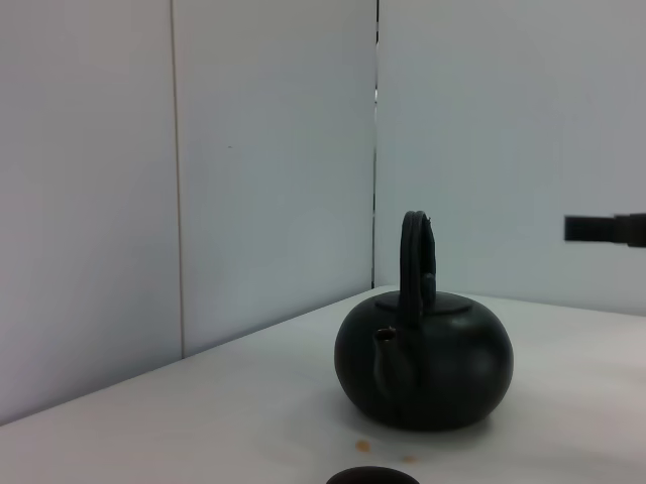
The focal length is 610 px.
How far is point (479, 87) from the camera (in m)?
0.843
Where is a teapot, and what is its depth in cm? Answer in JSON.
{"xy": [424, 358], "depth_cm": 40.0}
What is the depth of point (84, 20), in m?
0.502
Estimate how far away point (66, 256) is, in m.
0.511
